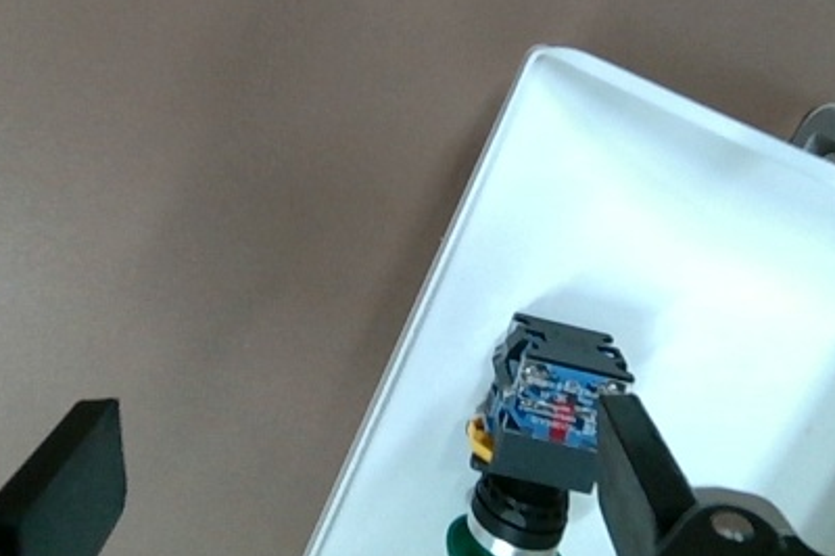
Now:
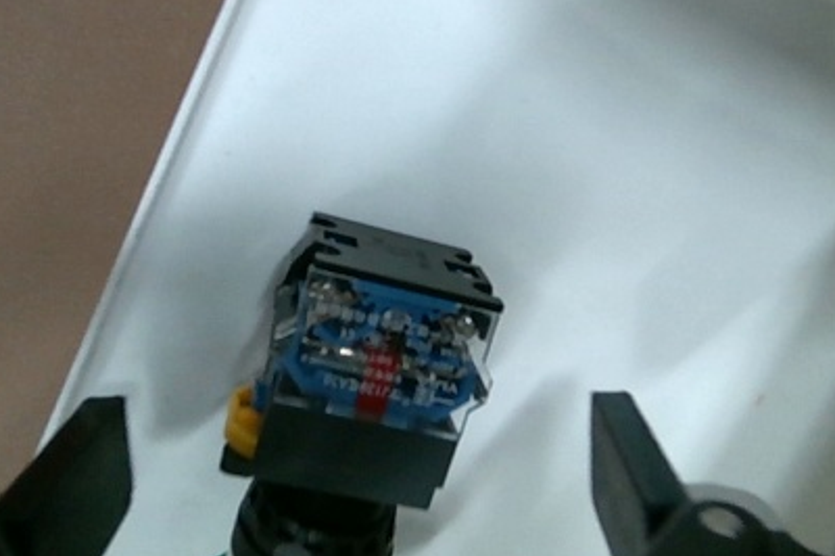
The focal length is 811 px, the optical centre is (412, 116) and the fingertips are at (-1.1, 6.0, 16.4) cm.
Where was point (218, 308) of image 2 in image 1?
[463, 370]
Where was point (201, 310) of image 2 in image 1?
[454, 371]
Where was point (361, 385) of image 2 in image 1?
[552, 423]
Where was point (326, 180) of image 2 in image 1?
[521, 295]
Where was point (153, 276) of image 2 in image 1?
[423, 351]
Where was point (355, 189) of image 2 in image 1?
[539, 299]
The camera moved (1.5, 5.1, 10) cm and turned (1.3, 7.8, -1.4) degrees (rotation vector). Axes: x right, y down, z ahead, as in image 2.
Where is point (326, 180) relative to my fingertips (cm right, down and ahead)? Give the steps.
Same point in image 1: (521, 295)
Lens distortion: small
With the camera's turn undone = (521, 295) rotated by (-1.3, -7.8, 1.4) degrees = (406, 314)
Parallax in y = 314 - 180 = 134 px
Pixels from centre = 314 - 116 = 198 px
Depth = (focal length * move down - pixels from centre * move ahead) / parallax = (811 * 5.1 - 198 * 10) / 134 = (4136.1 - 1980) / 134 = 2156.1 / 134 = 16.1 cm
Right of the camera = (x - centre x) * depth / focal length = (326 - 412) * 16.1 / 811 = -1.7 cm
Down from the camera = (y - centre y) * depth / focal length = (180 - 116) * 16.1 / 811 = 1.3 cm
Offset = (right, down, depth) - fingertips = (-1.7, 1.3, 16.1) - (-1.1, 6.0, 16.4) = (-0.6, -4.7, -0.3) cm
If I closed now, would that point be between the fingertips? no
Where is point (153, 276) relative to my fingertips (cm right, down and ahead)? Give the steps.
Same point in image 1: (423, 351)
Lens distortion: small
With the camera's turn undone = (423, 351) rotated by (-1.3, -7.8, 1.4) degrees = (306, 372)
Parallax in x = 306 - 153 = 153 px
Pixels from centre = 306 - 412 = -106 px
Depth = (focal length * move right - pixels from centre * move ahead) / parallax = (811 * 1.5 - (-106) * 10) / 153 = (1216.5 - (-1060)) / 153 = 2276.5 / 153 = 14.9 cm
Right of the camera = (x - centre x) * depth / focal length = (153 - 412) * 14.9 / 811 = -4.8 cm
Down from the camera = (y - centre y) * depth / focal length = (276 - 116) * 14.9 / 811 = 2.9 cm
Offset = (right, down, depth) - fingertips = (-4.8, 2.9, 14.9) - (-1.1, 6.0, 16.4) = (-3.7, -3.1, -1.5) cm
If I closed now, would that point be between the fingertips? no
